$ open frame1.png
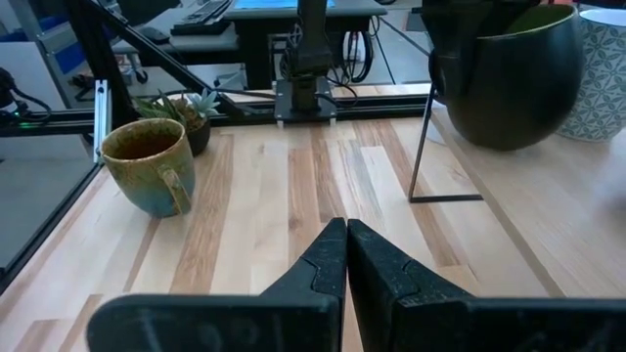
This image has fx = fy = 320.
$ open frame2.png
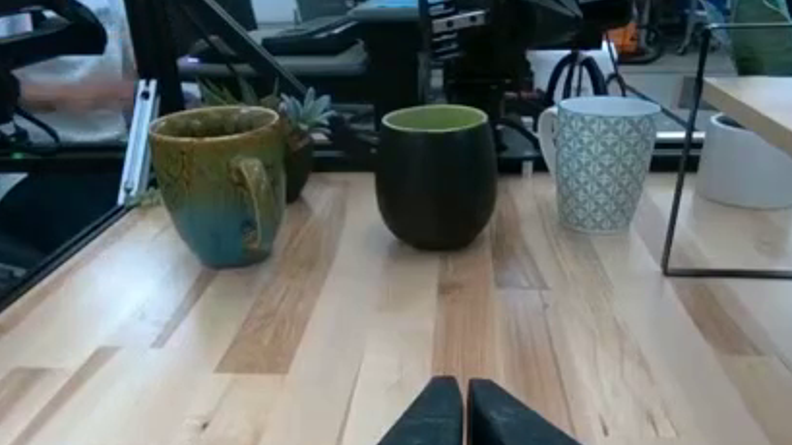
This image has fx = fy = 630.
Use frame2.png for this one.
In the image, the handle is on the right.
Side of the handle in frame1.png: left.
